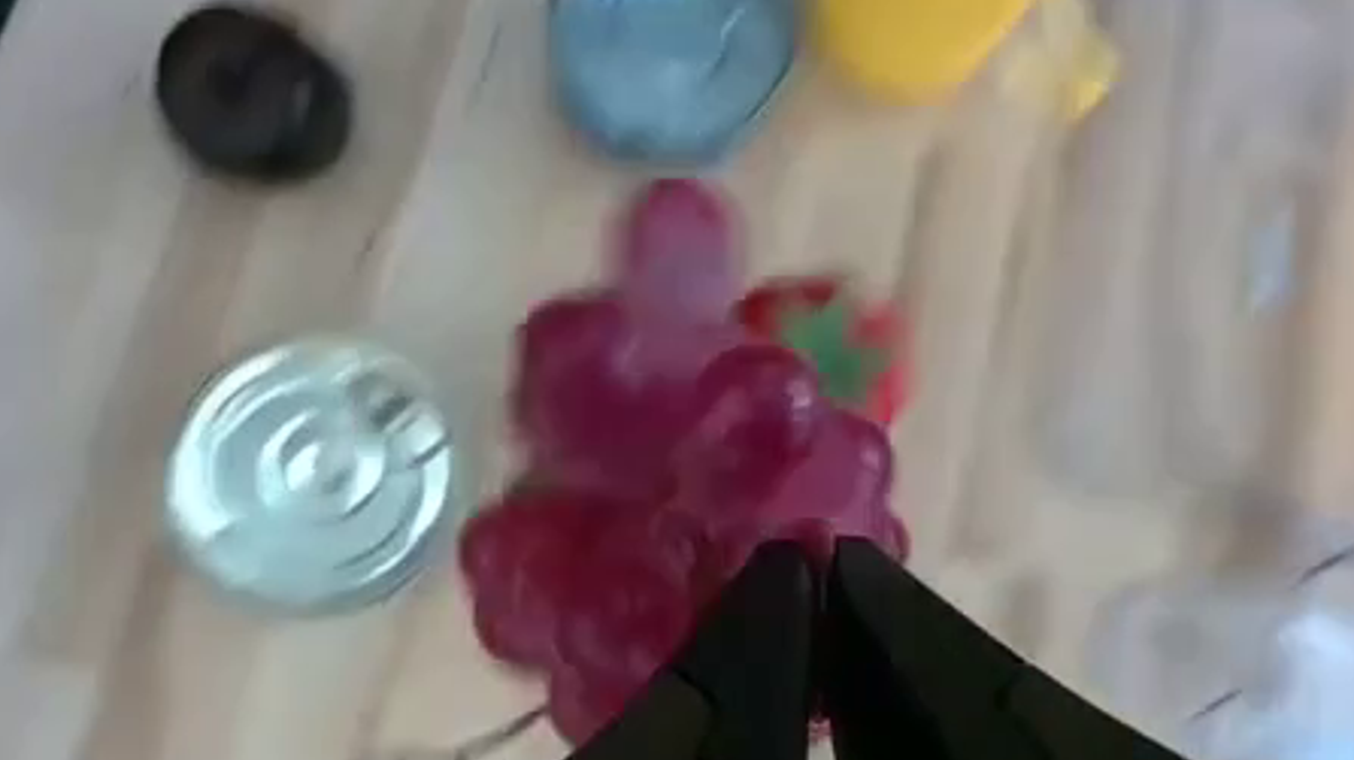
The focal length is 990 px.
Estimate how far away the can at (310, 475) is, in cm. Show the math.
True size ≈ 8.0 cm
Endpoints: (168, 475), (455, 475)
Size in the image = 455 - 168 = 287 px
Depth = focal length · true size / size in the image = 990 · 8.0 / 287 = 27.6 cm
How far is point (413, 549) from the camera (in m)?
0.292
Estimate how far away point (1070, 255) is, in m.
0.386
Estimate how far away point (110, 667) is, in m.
0.310
